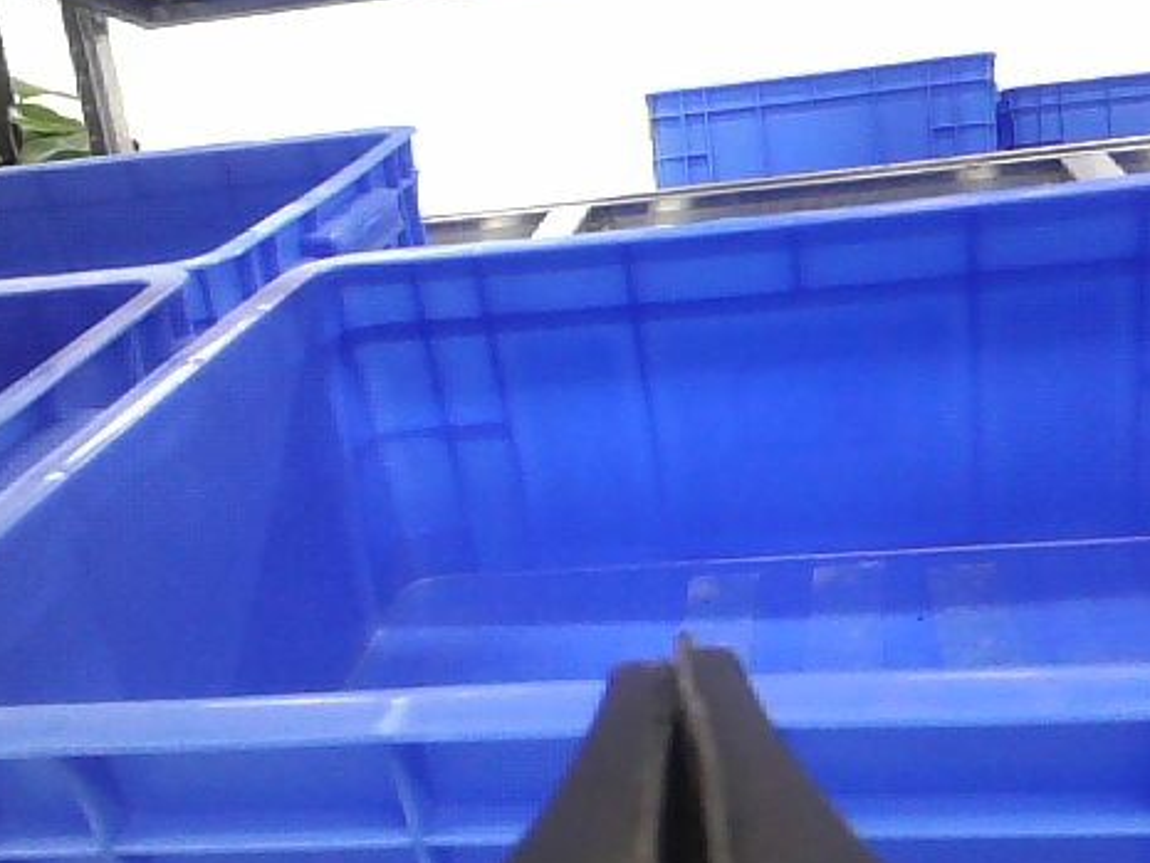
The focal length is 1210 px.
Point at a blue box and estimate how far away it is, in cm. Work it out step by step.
Position in the image: (903, 110)
Edges: (654, 142), (995, 101)
Size in the image = sqrt((995 - 654)**2 + (142 - 101)**2) = 343 px
Physical size ~ 41.6 cm
Depth = focal length * physical size / size in the image = 1210 * 41.6 / 343 = 146.8 cm
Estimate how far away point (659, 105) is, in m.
1.521
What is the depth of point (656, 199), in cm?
119.0
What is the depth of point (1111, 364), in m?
0.497
